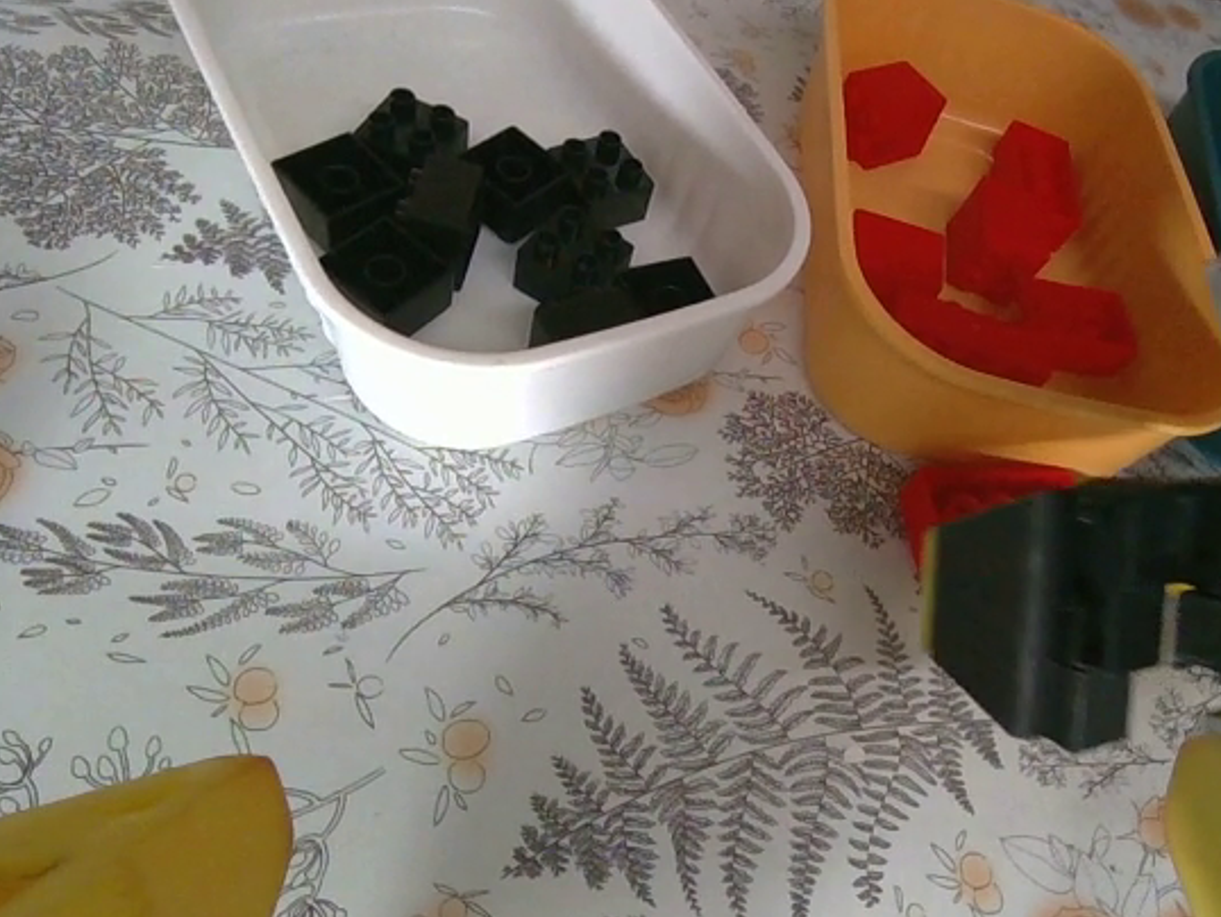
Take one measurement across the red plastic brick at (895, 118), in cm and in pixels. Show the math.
Physical size ≈ 4.3 cm
Endpoints: (884, 67), (904, 160)
Size in the image = √((904 − 884)² + (160 − 67)²) = 95 px
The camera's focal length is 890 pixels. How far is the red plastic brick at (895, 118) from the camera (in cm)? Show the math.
Distance = focal length × physical size / size in the image = 890 × 4.3 / 95 = 40.3 cm
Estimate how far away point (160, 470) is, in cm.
26.0
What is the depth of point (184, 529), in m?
0.25
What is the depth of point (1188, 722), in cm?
31.2
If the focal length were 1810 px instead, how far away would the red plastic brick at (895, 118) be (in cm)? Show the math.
Distance = focal length × physical size / size in the image = 1810 × 4.3 / 95 = 81.9 cm
